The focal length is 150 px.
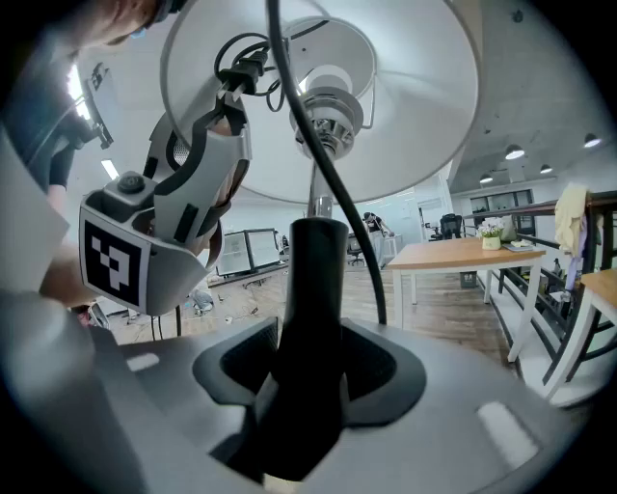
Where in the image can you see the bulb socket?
(328, 111)

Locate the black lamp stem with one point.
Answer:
[310,290]

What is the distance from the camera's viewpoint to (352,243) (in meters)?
4.870

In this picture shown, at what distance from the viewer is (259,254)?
152.7 cm

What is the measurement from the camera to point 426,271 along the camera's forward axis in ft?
2.307
